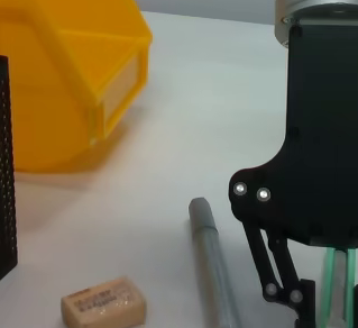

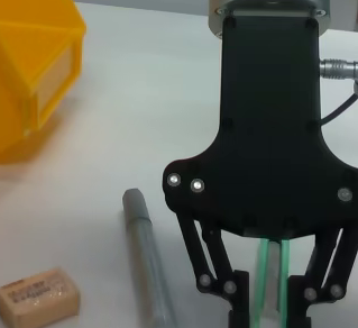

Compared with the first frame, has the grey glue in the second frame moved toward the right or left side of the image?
left

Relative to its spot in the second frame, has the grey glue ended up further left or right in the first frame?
right

